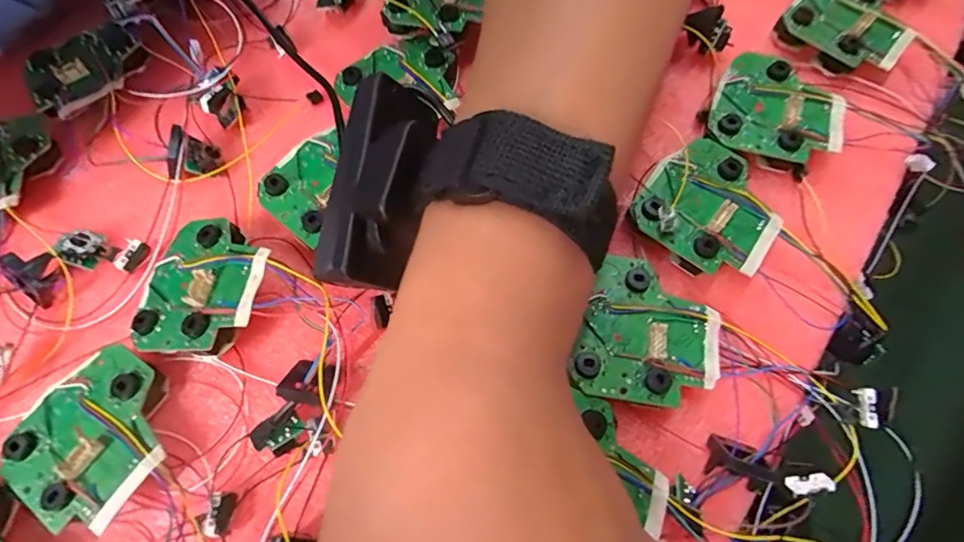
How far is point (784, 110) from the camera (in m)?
0.210
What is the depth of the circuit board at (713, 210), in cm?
20.0
